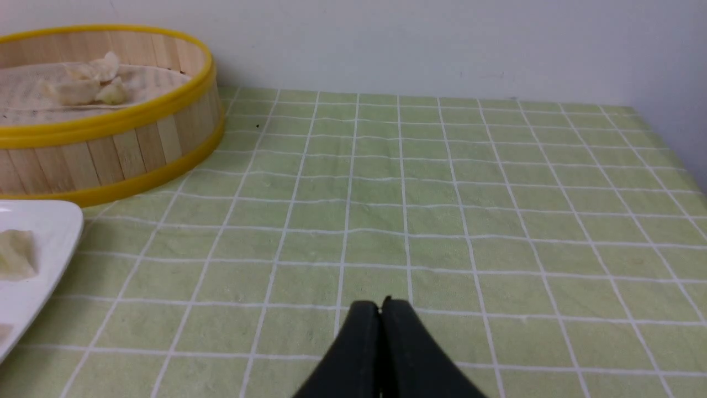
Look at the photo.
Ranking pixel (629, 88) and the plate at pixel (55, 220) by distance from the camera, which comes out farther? Pixel (629, 88)
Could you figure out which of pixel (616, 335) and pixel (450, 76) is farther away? Pixel (450, 76)
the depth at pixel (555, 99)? 0.608 m
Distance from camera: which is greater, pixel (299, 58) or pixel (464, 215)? Pixel (299, 58)
